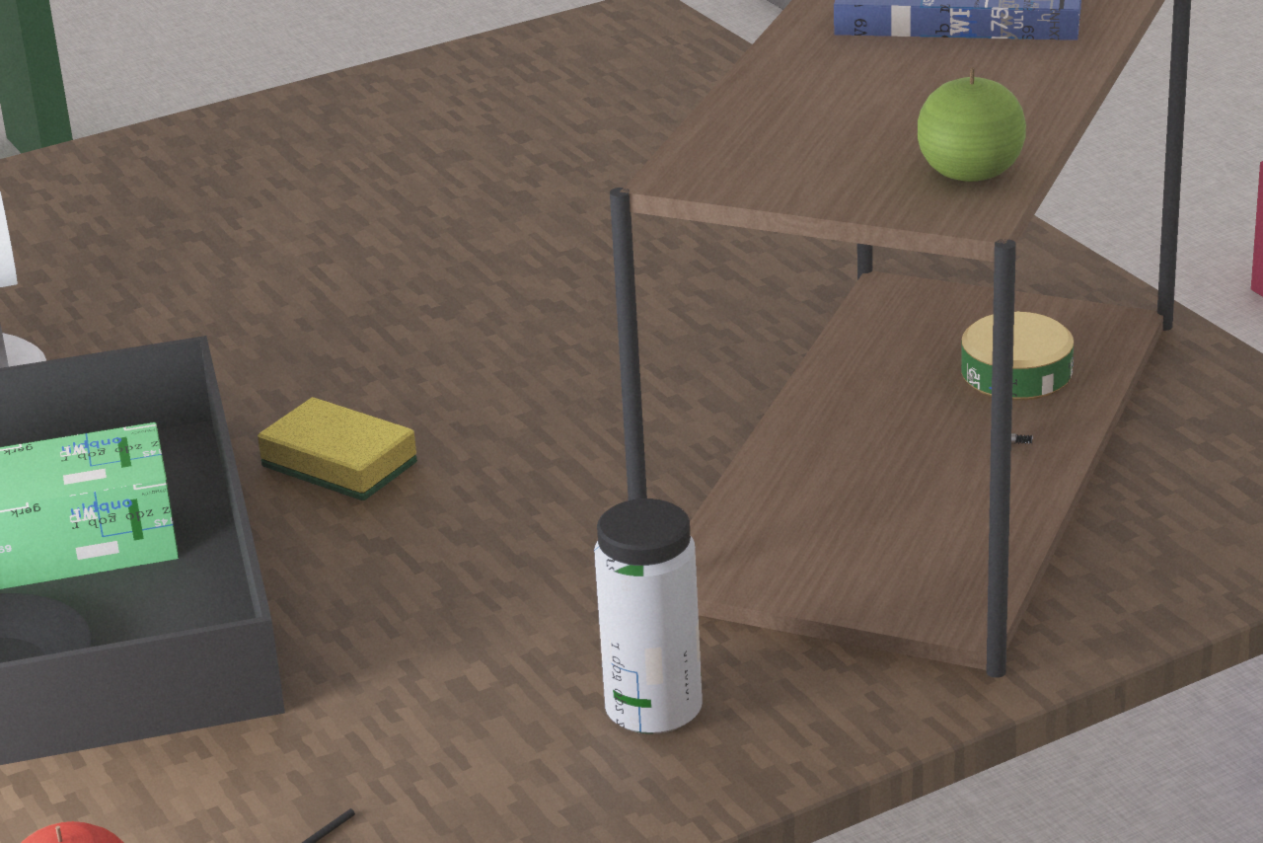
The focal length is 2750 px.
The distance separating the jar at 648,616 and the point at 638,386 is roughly 0.17m.
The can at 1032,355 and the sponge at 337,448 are 0.53m apart.
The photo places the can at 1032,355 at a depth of 2.08m.
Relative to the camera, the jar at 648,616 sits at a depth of 1.73m.
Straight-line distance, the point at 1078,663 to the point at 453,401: 0.58m.
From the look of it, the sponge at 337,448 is 2.05m from the camera.
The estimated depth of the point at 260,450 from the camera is 2.08m.
